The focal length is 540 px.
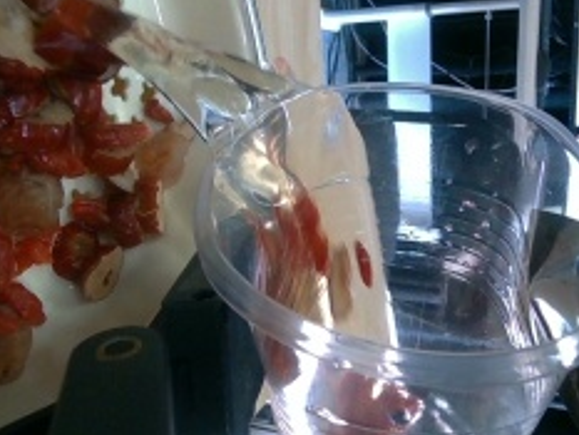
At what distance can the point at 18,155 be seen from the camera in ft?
0.362

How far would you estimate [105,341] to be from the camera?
72mm

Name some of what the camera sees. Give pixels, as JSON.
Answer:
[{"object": "clear plastic cup", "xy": [416, 304]}]

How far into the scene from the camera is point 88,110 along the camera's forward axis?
127 mm

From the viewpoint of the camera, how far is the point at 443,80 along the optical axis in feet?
6.260

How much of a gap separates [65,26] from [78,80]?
0.014 meters

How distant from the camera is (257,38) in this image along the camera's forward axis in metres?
0.157

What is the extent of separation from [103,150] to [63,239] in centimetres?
2.3

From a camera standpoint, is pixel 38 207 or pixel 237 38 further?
pixel 237 38

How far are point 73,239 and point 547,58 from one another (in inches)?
64.86

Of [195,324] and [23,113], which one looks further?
[23,113]

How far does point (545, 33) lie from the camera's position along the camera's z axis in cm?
142.7

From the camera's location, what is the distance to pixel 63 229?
13.1 cm

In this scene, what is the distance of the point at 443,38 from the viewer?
1832 millimetres

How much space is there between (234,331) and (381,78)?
2.130m

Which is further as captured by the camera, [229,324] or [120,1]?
[120,1]

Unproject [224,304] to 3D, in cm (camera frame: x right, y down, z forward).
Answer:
(-0.9, 1.2, 7.6)

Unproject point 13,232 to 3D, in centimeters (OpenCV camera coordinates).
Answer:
(-5.6, 0.3, 11.7)
